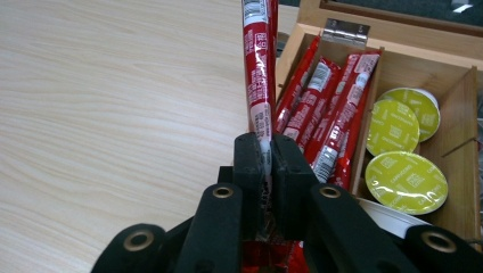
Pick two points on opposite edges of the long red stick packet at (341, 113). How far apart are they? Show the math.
True size ≈ 1.4 cm
Edges: (335, 110), (353, 118)
Apparent size = sqrt((353 - 335)^2 + (118 - 110)^2) = 20 px
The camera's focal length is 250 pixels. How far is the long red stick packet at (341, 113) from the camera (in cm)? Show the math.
Distance = focal length * true size / apparent size = 250 * 1.4 / 20 = 17.5 cm
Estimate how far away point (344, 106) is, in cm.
19.0
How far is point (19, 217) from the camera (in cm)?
23.9
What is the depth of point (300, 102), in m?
0.20
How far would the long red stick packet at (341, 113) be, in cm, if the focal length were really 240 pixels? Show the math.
Distance = focal length * true size / apparent size = 240 * 1.4 / 20 = 16.8 cm
